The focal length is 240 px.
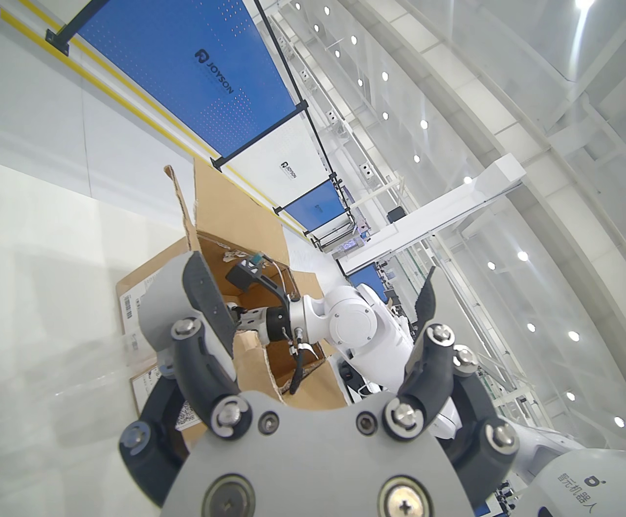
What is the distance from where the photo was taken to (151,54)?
1440mm

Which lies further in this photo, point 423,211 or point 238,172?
point 423,211

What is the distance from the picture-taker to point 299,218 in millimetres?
4288

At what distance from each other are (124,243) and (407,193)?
755.3cm

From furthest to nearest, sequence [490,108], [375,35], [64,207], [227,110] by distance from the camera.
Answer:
1. [375,35]
2. [490,108]
3. [227,110]
4. [64,207]

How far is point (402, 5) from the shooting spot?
533.8cm

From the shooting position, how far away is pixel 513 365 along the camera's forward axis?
244.05 inches

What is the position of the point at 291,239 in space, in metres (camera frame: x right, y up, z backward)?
(-0.457, 0.332, -3.987)

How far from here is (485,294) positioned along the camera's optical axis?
6.669m

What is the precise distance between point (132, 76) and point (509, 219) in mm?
7222

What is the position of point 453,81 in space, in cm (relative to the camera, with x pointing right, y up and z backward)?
(306.5, 407.1, -507.7)

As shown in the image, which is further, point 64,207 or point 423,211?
point 423,211

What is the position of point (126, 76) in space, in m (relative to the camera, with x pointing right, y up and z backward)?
(-1.339, 1.270, -1.504)

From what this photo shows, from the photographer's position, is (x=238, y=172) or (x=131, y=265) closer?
(x=131, y=265)

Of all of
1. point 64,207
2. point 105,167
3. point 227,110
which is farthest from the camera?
point 227,110

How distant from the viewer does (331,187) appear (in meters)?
3.807

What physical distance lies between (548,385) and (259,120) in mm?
9117

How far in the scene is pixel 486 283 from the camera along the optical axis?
21.976ft

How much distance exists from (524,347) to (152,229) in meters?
8.713

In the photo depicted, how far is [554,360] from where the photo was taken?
558.2 centimetres

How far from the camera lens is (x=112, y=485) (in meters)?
0.220

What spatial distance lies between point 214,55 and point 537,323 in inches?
329.42

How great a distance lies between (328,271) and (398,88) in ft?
17.403
